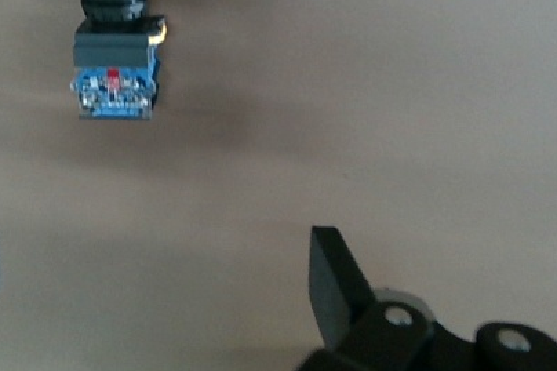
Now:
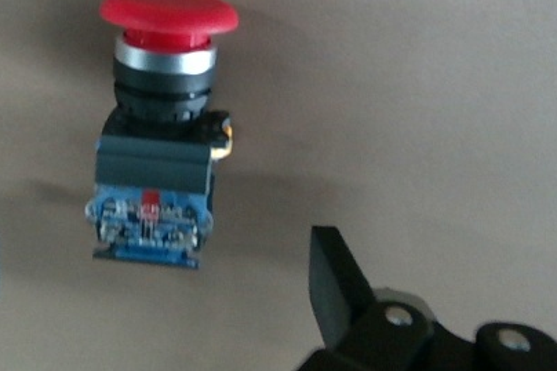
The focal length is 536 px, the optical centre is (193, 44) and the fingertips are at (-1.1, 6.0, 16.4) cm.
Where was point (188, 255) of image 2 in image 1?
[142, 111]
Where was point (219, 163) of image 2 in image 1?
[159, 46]
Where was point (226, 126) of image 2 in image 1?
[161, 23]
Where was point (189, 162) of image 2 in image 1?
[135, 47]
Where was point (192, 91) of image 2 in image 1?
out of view
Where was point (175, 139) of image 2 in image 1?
[125, 33]
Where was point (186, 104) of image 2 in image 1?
[129, 8]
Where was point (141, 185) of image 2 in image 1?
[105, 65]
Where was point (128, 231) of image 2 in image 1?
[100, 97]
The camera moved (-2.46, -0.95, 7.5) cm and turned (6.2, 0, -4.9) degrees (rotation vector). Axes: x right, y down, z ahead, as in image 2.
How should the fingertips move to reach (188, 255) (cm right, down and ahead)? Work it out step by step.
In image 1: (142, 111)
Lens distortion: small
Corrected for the turn = (142, 111) rotated by (-6.2, 0, 4.9) degrees = (133, 166)
Parallax in y = 166 − 255 = -89 px
Pixels from centre = 166 − 44 = 122 px
Depth = (focal length × move down − pixels from centre × move ahead) / parallax = (536 × (-0.95) − 122 × 7.5) / (-89) = (-509.2 − 915) / (-89) = -1424.2 / (-89) = 16.0 cm
Right of the camera = (x − centre x) × depth / focal length = (188 − 193) × 16.0 / 536 = -0.1 cm
Down from the camera = (y − centre y) × depth / focal length = (255 − 44) × 16.0 / 536 = 6.3 cm
Offset = (right, down, depth) − fingertips = (-0.1, 6.3, 16.0) − (-1.1, 6.0, 16.4) = (1.0, 0.3, -0.4) cm
Between the fingers? yes
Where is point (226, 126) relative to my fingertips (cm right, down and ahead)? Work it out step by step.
In image 1: (161, 23)
Lens distortion: small
Corrected for the turn = (161, 23) rotated by (-6.2, 0, 4.9) degrees = (160, 78)
Parallax in x = 160 − 226 = -66 px
Pixels from centre = 160 − 193 = -33 px
Depth = (focal length × move right − pixels from centre × move ahead) / parallax = (536 × (-2.46) − (-33) × 7.5) / (-66) = (-1318.56 − (-247.5)) / (-66) = -1071.06 / (-66) = 16.2 cm
Right of the camera = (x − centre x) × depth / focal length = (226 − 193) × 16.2 / 536 = 1.0 cm
Down from the camera = (y − centre y) × depth / focal length = (126 − 44) × 16.2 / 536 = 2.5 cm
Offset = (right, down, depth) − fingertips = (1.0, 2.5, 16.2) − (-1.1, 6.0, 16.4) = (2.1, -3.5, -0.2) cm
Between the fingers? no
